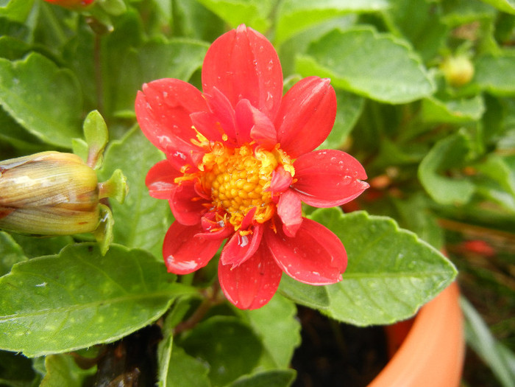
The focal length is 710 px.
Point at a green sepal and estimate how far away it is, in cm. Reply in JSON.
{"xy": [95, 138], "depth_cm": 19.9}
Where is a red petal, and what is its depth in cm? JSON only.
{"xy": [244, 70], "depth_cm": 19.5}
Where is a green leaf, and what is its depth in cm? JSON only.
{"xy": [381, 269], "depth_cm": 21.9}
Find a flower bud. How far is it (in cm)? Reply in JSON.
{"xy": [457, 70], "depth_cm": 29.4}
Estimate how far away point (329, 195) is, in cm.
18.6
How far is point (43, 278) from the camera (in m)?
0.196
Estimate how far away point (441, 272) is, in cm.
21.1
